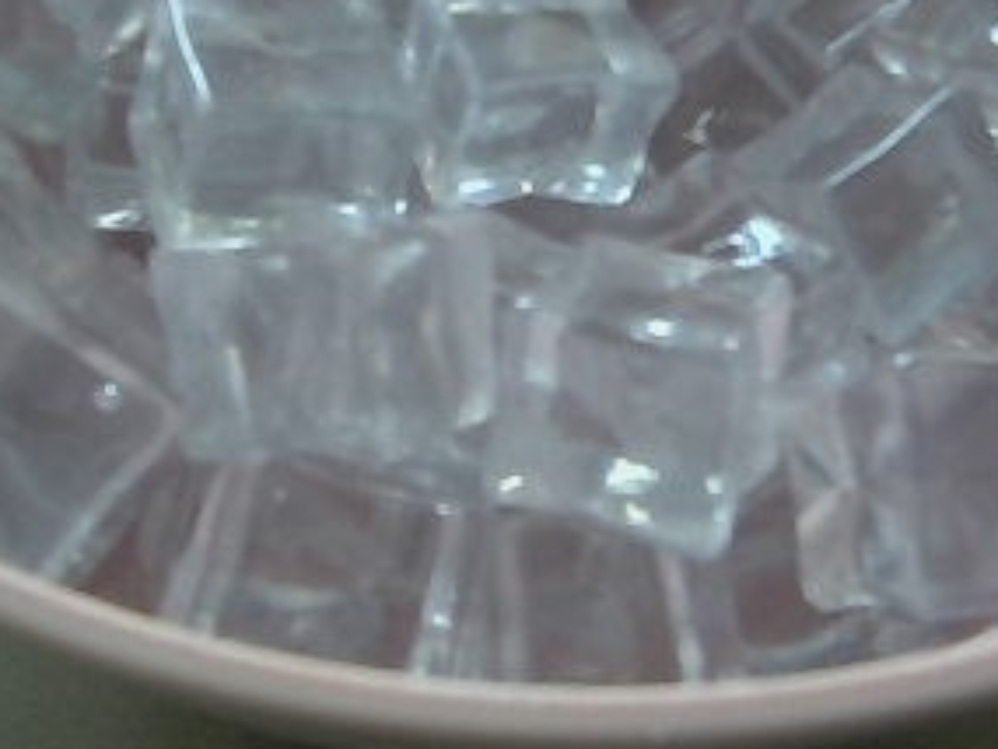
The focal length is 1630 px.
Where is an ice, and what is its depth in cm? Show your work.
Location: (544, 89)
Endpoints: (414, 78), (677, 78)
Size in the image = 677 − 414 = 263 px
Real size ≈ 2.9 cm
Depth = focal length × real size / size in the image = 1630 × 2.9 / 263 = 18.0 cm
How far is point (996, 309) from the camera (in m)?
0.17
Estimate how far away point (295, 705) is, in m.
0.10
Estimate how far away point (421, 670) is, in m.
0.14
